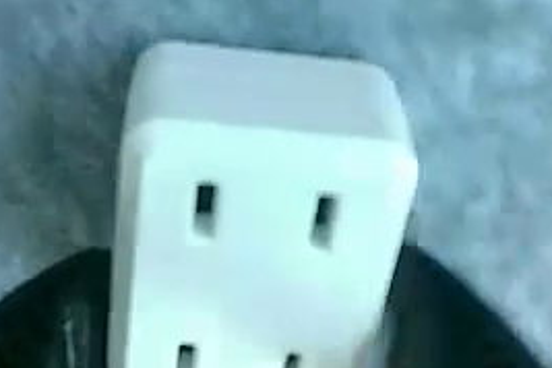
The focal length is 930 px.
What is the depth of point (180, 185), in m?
0.090
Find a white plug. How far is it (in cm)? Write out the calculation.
Position in the image: (265, 176)
Edge pixels: (115, 245), (390, 274)
Apparent span = sqrt((390 - 115)^2 + (274 - 245)^2) = 277 px
Physical span ≈ 2.9 cm
Distance = focal length * physical span / apparent span = 930 * 2.9 / 277 = 9.7 cm
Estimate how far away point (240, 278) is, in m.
0.096
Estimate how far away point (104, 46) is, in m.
0.107
